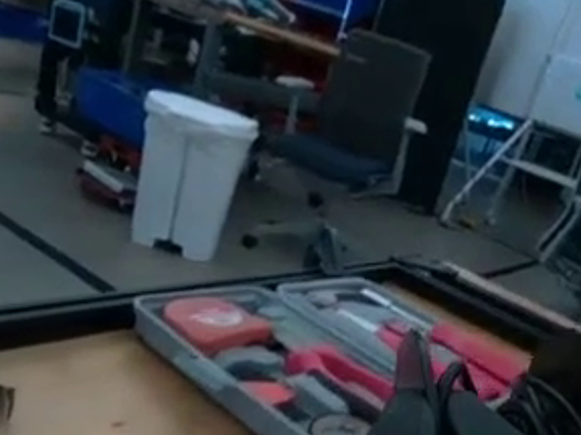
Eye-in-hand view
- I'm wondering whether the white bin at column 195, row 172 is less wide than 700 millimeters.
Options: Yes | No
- Yes
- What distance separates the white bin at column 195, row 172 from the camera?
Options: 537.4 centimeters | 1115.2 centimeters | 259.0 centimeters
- 259.0 centimeters
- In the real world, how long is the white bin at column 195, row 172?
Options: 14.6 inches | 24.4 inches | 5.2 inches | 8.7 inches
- 24.4 inches
